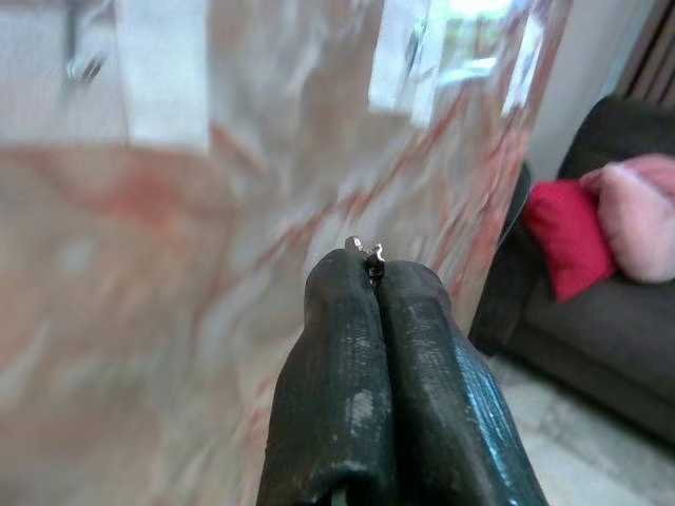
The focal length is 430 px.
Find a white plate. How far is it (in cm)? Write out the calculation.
Position in the image: (158, 73)
Endpoints: (122, 74), (206, 74)
Size in the image = 206 - 122 = 84 px
Physical size ≈ 2.8 cm
Distance from the camera = focal length * physical size / size in the image = 430 * 2.8 / 84 = 14.3 cm
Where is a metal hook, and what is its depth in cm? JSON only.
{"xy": [79, 66], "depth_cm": 11.4}
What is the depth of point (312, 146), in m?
0.21
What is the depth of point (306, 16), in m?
0.17
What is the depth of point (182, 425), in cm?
20.6
